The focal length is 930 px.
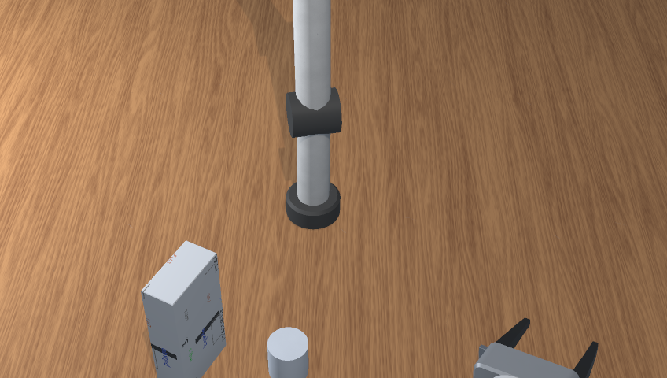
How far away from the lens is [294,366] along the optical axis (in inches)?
43.42

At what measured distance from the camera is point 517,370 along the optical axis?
932 millimetres

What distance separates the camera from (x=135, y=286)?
1238mm

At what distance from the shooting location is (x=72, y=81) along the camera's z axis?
5.112 ft

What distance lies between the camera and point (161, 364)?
109.4 cm

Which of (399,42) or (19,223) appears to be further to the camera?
(399,42)

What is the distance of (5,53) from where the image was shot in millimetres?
1611

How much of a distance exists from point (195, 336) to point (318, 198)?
305 millimetres

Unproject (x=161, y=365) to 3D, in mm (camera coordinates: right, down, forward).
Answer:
(-202, 207, 1095)

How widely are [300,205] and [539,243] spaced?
34.0 cm

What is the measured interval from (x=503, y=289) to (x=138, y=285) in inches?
19.19

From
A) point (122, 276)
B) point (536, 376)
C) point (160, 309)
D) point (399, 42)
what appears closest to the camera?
point (536, 376)

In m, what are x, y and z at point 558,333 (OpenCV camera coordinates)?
(0.289, 0.185, 1.194)

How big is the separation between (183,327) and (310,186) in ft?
1.042

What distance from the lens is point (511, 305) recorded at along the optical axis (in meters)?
1.225

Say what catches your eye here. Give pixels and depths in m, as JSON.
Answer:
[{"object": "box", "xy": [185, 313], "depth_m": 1.031}]

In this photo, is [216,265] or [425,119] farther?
[425,119]

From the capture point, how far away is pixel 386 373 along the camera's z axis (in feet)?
3.754
